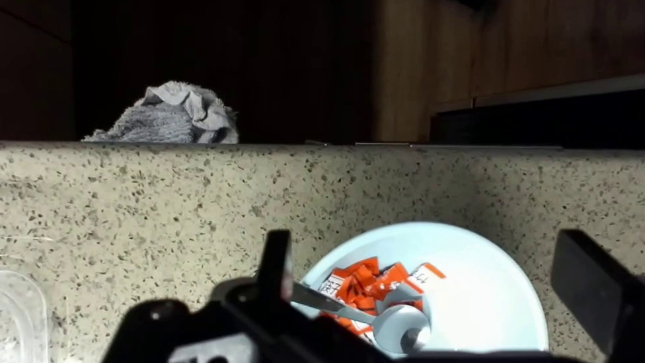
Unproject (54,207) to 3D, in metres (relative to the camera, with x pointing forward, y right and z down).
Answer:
(0.332, -0.181, 0.018)

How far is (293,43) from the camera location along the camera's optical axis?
3.822ft

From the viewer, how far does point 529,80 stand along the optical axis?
4.129ft

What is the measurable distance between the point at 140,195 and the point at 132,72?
859 millimetres

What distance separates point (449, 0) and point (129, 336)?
1.260 metres

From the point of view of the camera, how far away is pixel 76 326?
1.119ft

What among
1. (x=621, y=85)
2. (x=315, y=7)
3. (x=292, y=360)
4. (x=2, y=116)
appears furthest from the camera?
(x=315, y=7)

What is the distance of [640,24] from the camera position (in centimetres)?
128.8

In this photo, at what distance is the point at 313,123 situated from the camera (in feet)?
3.896

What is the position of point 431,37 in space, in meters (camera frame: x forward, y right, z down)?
(1.213, 0.272, -0.357)

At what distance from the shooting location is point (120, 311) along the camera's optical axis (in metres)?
0.345

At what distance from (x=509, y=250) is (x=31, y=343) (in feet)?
1.183

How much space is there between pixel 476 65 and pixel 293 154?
1010mm

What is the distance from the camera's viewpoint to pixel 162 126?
42.1 cm

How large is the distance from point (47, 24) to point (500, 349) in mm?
927

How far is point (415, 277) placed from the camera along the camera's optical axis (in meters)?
0.366

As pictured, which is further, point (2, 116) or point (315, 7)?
point (315, 7)

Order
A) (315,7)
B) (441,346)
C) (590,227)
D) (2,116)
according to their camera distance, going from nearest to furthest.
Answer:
(441,346), (590,227), (2,116), (315,7)

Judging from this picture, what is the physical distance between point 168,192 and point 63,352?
135 mm

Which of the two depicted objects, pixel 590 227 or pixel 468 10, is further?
pixel 468 10

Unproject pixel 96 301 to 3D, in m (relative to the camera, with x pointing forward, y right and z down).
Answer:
(0.342, -0.158, 0.085)

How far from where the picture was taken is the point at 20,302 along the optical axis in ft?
1.094

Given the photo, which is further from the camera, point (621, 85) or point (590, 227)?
point (621, 85)
